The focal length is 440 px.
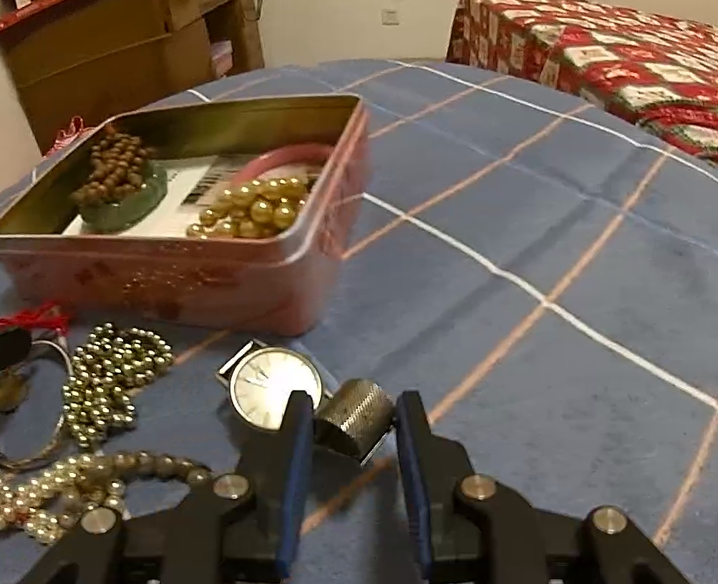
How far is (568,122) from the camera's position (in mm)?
298

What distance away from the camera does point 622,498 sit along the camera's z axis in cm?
11.1

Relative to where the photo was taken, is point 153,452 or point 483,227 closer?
point 153,452

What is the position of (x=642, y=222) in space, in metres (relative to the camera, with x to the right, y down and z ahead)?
(0.158, -0.039, 0.206)

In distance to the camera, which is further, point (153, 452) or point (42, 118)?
point (42, 118)

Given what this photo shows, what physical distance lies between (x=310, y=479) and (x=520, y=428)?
0.07m

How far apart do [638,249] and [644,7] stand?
8.627ft

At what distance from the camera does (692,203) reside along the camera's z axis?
208 millimetres

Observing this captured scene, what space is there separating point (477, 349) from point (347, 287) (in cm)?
6.5

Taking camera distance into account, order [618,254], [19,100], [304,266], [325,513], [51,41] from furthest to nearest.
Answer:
1. [19,100]
2. [51,41]
3. [618,254]
4. [304,266]
5. [325,513]

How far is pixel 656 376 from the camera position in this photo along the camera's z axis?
141 millimetres

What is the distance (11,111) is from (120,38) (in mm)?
456

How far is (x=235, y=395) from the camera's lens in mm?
137

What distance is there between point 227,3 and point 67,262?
1847 millimetres

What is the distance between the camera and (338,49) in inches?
81.38

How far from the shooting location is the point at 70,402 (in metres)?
0.14

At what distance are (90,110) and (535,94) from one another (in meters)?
1.28

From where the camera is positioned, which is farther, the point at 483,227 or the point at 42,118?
the point at 42,118

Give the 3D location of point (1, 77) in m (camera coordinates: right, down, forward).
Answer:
(-1.096, -0.663, 0.889)

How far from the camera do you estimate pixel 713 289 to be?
16.3cm

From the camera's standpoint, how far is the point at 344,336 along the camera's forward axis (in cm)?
17.6

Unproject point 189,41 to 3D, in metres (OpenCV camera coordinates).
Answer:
(-0.503, -0.751, 1.088)

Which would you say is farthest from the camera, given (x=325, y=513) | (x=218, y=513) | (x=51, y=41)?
(x=51, y=41)
